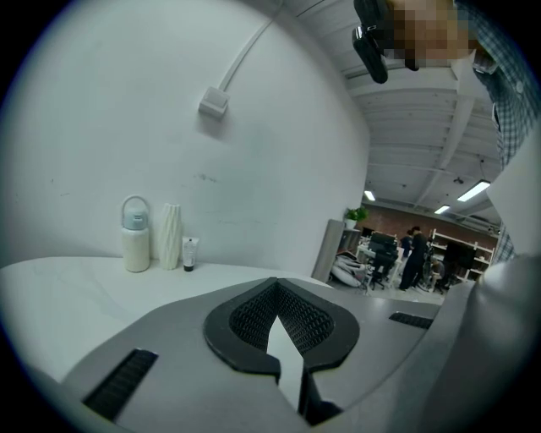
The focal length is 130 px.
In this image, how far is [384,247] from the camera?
229.0 cm

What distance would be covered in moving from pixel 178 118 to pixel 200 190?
25.8 cm

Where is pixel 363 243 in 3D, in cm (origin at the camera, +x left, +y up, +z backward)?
(-256.3, -79.1, -321.3)

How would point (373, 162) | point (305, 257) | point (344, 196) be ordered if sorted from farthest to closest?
point (373, 162) → point (344, 196) → point (305, 257)

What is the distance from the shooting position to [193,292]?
291 millimetres

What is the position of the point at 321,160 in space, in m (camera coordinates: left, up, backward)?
(-0.326, 0.384, -0.809)

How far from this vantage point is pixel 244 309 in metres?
0.064

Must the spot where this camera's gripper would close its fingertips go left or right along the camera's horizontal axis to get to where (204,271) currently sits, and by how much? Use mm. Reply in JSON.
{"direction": "left", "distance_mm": 252}

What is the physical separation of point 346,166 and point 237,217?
1.131 metres

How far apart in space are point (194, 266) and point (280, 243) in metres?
0.458

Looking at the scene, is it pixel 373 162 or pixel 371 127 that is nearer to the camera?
pixel 371 127

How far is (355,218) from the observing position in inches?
47.63

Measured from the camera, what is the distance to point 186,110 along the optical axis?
29.9 centimetres

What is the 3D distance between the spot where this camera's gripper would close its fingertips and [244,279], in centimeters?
38.0

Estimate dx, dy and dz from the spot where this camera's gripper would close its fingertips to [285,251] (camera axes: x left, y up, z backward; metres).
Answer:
(-0.060, -0.168, -0.660)

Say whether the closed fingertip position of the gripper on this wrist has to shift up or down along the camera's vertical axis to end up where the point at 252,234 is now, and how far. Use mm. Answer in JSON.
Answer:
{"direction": "down", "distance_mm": 35}

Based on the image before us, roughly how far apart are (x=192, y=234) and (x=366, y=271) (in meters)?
1.388

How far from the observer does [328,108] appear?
0.752 metres

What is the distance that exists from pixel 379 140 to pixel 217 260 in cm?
283.0

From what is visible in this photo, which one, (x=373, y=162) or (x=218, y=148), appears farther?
(x=373, y=162)

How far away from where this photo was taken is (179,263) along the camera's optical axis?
1.212 ft

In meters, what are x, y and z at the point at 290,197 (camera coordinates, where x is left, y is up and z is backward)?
(-0.089, 0.102, -0.695)

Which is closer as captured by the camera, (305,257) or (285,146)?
(285,146)

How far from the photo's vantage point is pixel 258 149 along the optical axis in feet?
1.666

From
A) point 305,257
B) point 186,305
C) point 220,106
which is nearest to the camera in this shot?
point 186,305

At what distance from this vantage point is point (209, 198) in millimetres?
433

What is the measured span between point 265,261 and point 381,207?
4835 millimetres
